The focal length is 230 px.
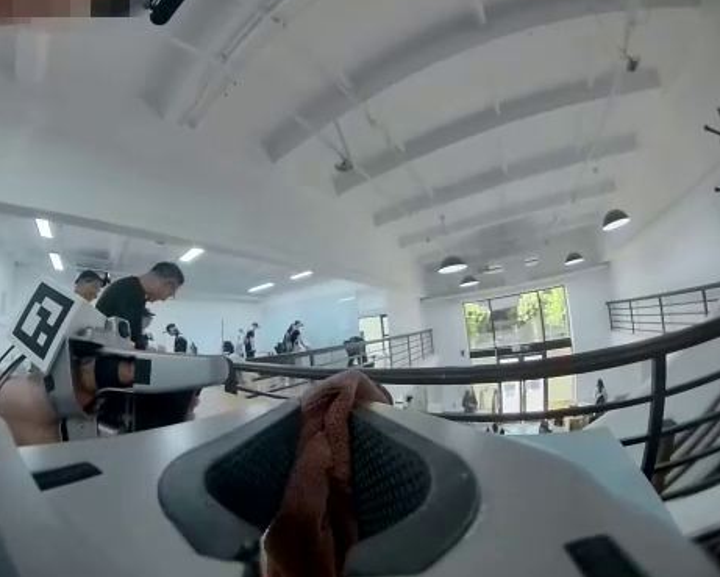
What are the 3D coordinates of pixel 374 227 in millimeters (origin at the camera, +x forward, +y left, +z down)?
(5517, -348, -1433)

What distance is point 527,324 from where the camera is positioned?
22.910 feet

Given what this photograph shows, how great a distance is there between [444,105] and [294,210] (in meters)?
2.56

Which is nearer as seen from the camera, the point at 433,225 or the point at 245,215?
the point at 245,215

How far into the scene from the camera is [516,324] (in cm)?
721.9

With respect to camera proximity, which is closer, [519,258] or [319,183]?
[319,183]

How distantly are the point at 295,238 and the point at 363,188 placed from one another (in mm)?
1829

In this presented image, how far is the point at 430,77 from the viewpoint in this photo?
7.235ft

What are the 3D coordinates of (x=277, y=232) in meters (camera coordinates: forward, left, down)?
(2.920, 1.073, -0.744)

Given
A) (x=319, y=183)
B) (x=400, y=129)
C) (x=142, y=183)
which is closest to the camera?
(x=142, y=183)

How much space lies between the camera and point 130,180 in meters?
1.38

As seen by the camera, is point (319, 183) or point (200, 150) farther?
point (319, 183)

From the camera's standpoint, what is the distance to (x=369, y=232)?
528.5 centimetres

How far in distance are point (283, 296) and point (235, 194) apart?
4.65m

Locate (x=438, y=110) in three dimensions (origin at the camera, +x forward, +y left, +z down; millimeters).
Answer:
(2761, -1135, -2395)

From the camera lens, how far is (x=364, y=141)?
3.18 metres

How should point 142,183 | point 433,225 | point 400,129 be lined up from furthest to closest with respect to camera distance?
point 433,225 → point 400,129 → point 142,183

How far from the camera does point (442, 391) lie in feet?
26.31

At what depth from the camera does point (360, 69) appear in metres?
1.98

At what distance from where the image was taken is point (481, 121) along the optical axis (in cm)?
288.4

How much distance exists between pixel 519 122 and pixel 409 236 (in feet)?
12.78

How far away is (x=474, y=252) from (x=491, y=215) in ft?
5.92

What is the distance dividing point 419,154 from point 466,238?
3836 millimetres
